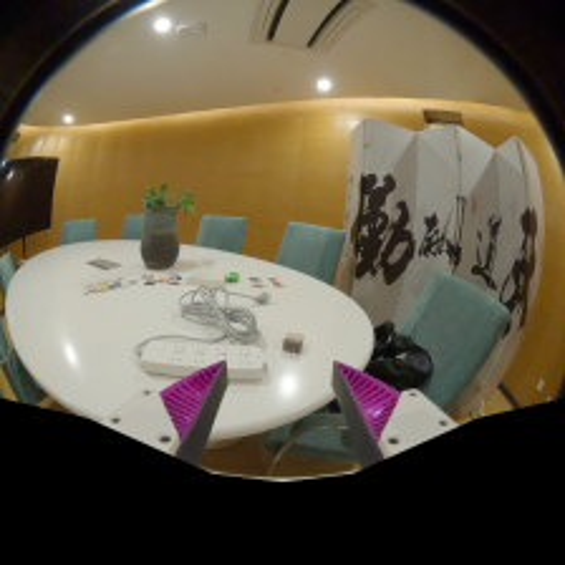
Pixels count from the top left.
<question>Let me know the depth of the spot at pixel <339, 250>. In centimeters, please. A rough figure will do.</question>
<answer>It's 137cm away.</answer>
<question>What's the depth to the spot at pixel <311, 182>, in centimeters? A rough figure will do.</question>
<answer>Maybe 256cm.</answer>
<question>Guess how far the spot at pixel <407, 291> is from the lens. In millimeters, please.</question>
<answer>The spot at pixel <407, 291> sits about 1451mm away.</answer>
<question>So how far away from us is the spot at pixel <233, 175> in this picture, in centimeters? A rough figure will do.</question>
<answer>I'd estimate 282cm.</answer>
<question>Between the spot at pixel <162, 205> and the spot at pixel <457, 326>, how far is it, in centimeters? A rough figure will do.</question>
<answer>Looks like 123cm.</answer>
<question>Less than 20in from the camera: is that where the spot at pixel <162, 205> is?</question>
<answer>No</answer>
